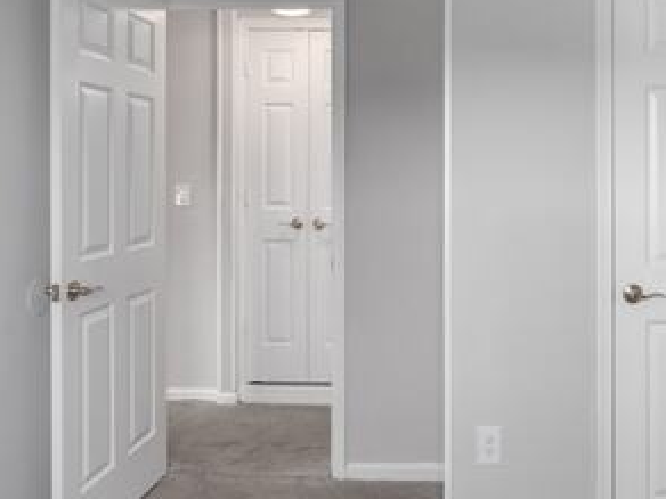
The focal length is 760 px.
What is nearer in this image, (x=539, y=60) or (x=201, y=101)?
(x=539, y=60)

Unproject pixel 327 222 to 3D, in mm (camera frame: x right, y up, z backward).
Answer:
(-16, 170, -4588)

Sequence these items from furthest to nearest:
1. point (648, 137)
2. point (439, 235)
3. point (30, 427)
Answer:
point (439, 235) > point (30, 427) > point (648, 137)

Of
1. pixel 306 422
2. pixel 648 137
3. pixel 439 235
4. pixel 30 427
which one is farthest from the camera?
pixel 306 422

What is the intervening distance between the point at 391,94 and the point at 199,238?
183cm

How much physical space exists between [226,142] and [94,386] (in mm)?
2013

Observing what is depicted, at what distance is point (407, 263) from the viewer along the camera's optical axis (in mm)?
3383

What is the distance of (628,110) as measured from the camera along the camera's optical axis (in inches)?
94.2

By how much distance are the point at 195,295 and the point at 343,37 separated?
2.04 metres

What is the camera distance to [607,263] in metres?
2.45

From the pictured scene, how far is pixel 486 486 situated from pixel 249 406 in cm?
228

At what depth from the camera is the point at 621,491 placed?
2.53 m

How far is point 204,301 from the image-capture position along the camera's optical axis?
478cm

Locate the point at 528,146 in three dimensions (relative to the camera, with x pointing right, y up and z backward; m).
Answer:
(0.65, 0.34, -2.47)

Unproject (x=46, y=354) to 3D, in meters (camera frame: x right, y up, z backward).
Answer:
(-0.95, -0.34, -2.91)

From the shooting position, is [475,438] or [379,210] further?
[379,210]

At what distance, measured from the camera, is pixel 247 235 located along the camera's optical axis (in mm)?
4691

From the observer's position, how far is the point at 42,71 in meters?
2.80

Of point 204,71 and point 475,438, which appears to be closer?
point 475,438

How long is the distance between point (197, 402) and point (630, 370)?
116 inches

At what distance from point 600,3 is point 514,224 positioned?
80 cm

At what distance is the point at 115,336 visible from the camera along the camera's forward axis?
10.1ft

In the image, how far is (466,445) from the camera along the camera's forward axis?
2.61 meters
